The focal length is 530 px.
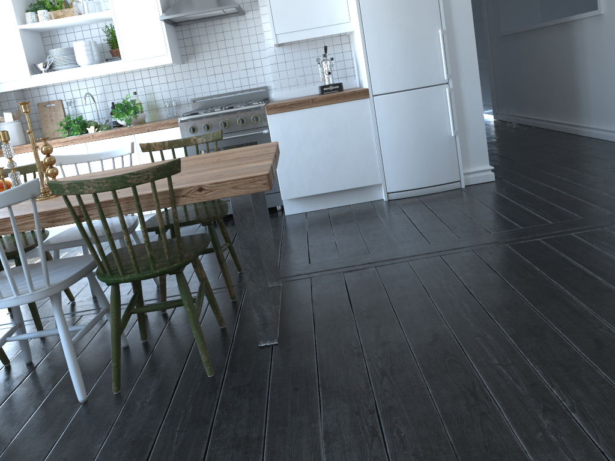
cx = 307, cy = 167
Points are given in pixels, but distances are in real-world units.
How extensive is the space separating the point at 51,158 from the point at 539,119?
18.0 ft

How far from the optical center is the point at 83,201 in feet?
6.41

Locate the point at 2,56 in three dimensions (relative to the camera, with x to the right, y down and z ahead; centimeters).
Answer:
(-248, -90, 431)

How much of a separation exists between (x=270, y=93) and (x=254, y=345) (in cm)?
297

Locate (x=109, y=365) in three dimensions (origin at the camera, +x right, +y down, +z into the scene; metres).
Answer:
(-0.82, 0.82, 2.19)

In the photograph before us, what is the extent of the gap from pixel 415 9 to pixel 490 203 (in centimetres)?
148

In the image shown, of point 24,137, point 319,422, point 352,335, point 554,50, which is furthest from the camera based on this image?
point 554,50

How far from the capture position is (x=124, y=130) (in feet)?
14.1

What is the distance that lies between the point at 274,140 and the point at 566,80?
3394 mm

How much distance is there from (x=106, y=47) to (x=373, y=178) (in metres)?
2.63

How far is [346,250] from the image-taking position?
10.2 ft

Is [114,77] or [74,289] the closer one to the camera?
[74,289]

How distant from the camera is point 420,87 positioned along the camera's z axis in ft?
12.9

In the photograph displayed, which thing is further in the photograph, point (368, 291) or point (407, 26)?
point (407, 26)

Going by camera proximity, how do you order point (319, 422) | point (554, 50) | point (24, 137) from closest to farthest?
point (319, 422) → point (24, 137) → point (554, 50)

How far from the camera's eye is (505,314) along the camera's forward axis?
2.06 m

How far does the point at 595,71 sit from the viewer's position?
16.3ft

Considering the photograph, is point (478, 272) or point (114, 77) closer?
point (478, 272)

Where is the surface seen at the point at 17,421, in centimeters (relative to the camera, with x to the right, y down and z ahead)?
(-104, 91, 189)

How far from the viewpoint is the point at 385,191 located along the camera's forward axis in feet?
13.4

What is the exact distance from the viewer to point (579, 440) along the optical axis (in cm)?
136

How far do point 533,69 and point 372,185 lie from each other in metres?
3.28

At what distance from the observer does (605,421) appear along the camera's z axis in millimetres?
1408
